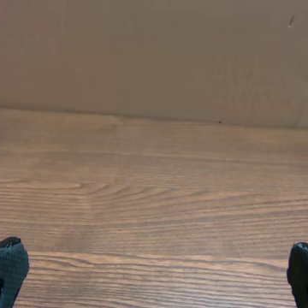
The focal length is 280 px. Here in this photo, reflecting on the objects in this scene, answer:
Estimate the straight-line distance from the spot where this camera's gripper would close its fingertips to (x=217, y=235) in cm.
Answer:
25.7

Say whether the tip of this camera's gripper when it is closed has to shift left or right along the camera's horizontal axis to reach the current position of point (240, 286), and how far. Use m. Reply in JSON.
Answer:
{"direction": "right", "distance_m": 0.086}

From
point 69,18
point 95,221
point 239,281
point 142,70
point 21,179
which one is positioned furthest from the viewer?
point 142,70

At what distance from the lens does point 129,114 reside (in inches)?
24.49

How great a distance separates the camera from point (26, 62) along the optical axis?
55.4 cm

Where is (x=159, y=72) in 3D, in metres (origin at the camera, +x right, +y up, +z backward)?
(0.011, 0.165, -0.563)

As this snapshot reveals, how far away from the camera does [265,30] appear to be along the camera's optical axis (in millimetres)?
514

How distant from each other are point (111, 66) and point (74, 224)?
0.34m

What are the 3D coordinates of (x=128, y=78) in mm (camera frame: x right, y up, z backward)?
(-52, 155, -571)

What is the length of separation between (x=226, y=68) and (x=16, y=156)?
0.42 meters

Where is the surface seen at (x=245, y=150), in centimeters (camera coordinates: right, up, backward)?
(17.4, 0.7, -52.7)

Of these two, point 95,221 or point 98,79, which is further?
point 98,79

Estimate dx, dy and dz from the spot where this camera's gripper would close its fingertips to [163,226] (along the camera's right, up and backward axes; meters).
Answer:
(0.010, -0.054, -0.244)

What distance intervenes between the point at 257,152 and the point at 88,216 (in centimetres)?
34.1

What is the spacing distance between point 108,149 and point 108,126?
3.71 inches

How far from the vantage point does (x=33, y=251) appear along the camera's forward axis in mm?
293

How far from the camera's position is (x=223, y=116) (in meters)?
0.62

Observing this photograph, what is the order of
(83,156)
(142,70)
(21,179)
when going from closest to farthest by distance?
(21,179)
(83,156)
(142,70)

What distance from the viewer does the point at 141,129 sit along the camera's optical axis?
1.867 feet

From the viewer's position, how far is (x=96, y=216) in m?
0.34

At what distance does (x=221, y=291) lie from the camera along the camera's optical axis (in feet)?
0.88

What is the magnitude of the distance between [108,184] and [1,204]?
13.9 cm

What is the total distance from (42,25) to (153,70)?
0.726 ft

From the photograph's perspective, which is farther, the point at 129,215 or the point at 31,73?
the point at 31,73

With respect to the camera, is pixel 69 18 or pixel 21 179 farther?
pixel 69 18

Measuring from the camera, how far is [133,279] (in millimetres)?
274

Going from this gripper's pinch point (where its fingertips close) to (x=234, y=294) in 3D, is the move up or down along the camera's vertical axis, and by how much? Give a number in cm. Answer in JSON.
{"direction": "down", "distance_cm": 10.2}
